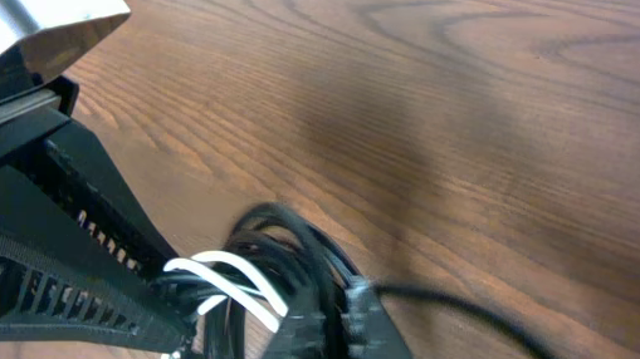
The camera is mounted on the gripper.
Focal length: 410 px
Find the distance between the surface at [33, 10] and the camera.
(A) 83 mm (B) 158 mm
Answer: A
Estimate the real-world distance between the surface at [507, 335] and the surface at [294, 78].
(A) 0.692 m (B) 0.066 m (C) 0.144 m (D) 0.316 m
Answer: D
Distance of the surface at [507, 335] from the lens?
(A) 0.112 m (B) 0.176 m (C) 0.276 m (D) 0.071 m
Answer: C
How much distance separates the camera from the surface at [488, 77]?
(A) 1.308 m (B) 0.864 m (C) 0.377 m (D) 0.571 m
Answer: C
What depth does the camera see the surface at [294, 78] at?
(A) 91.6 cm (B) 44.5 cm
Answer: B
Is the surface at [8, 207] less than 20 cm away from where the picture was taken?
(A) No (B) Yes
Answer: B
